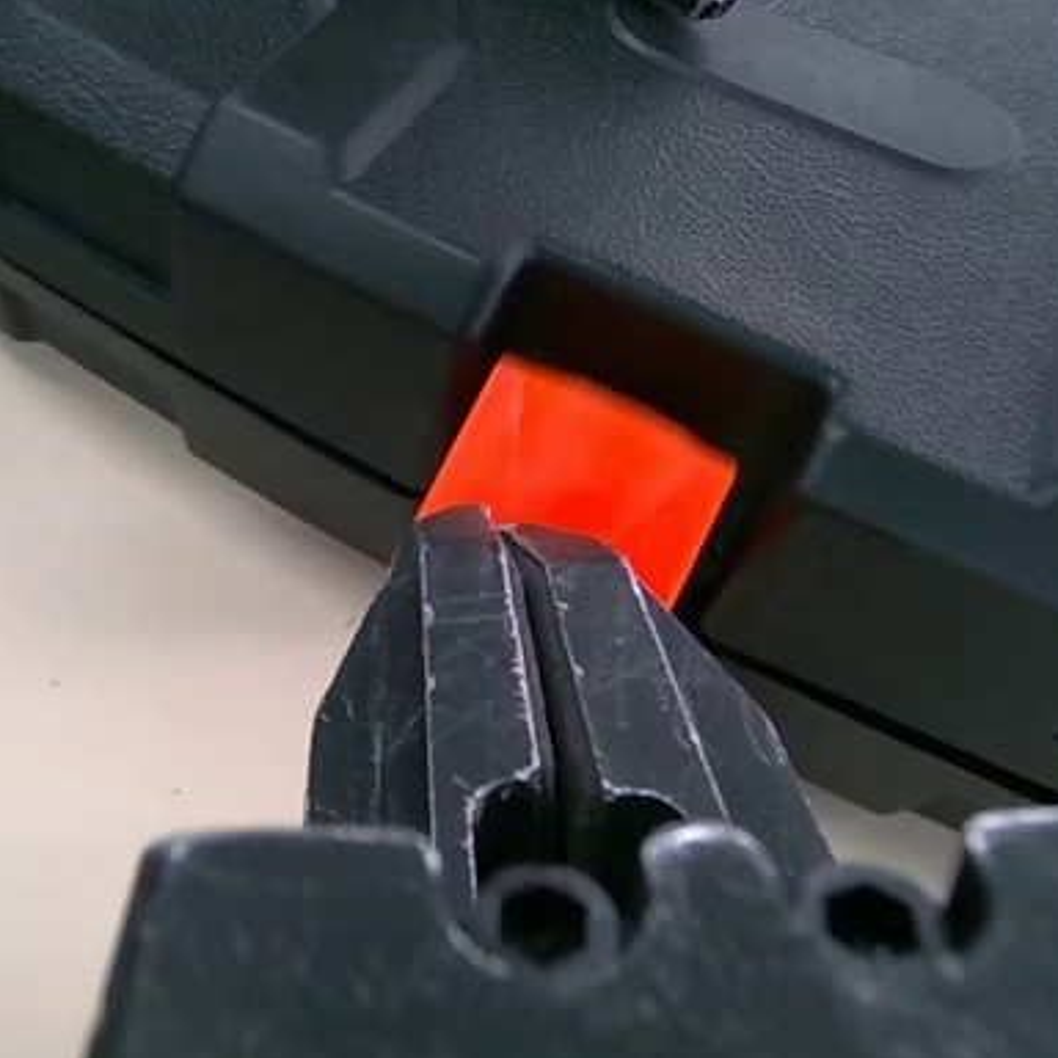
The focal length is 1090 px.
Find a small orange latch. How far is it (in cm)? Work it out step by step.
Position in the image: (588, 461)
Edge pixels: (458, 432), (712, 524)
Span in pixels = √((712 - 458)² + (524 - 432)²) = 270 px
True span ≈ 2.8 cm
Depth = focal length · true span / span in pixels = 1090 · 2.8 / 270 = 11.3 cm
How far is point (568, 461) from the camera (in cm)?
11.2
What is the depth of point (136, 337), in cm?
15.1
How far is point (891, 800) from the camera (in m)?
0.144
